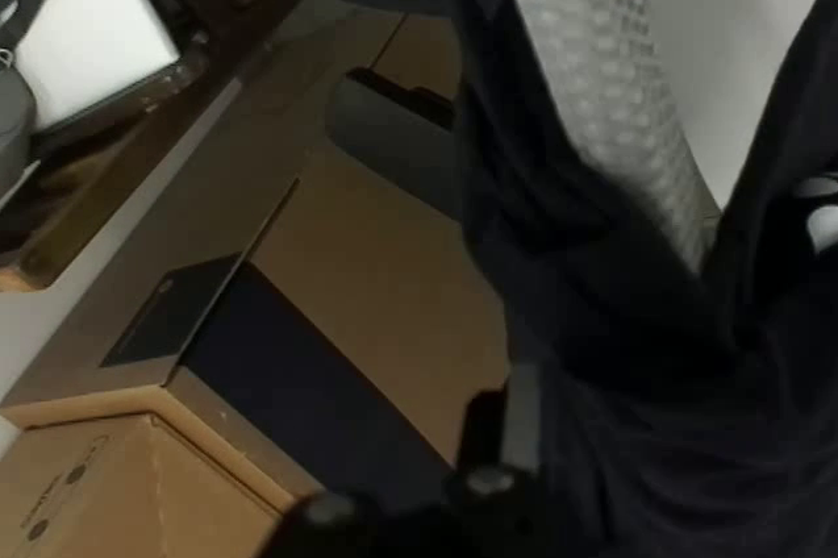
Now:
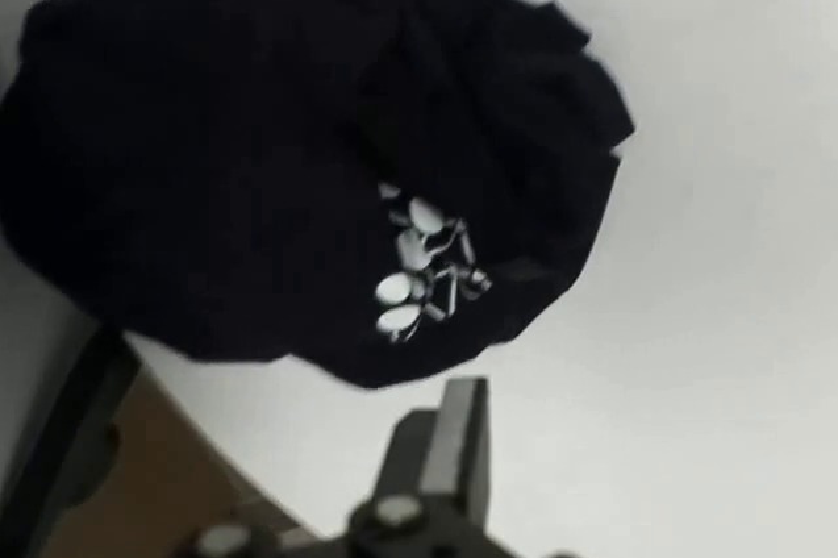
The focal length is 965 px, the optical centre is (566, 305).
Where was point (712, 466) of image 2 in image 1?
out of view
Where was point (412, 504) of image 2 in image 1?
on the gripper
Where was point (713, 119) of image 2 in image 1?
out of view
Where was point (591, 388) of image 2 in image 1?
out of view
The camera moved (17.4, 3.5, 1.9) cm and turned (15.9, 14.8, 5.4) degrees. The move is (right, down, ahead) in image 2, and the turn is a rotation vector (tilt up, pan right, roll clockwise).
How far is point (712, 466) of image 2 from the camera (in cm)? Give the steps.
Match in image 1: out of view, so can't triangulate
Depth ≈ 57.6 cm
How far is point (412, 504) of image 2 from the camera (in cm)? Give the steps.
Match in image 1: it moves with the camera, so can't triangulate
Depth ≈ 11.4 cm
